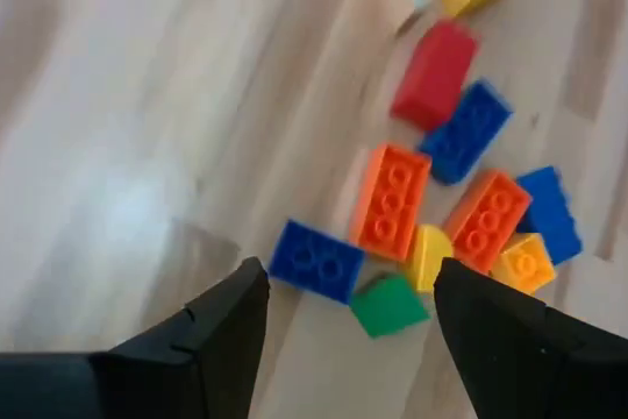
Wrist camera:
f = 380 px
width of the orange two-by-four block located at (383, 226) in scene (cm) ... 3.5
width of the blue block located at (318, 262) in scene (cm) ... 3.0
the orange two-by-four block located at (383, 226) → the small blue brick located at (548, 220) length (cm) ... 11.8
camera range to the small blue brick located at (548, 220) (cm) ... 24.6
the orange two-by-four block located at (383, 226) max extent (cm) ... 6.4
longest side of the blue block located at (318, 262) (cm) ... 4.7
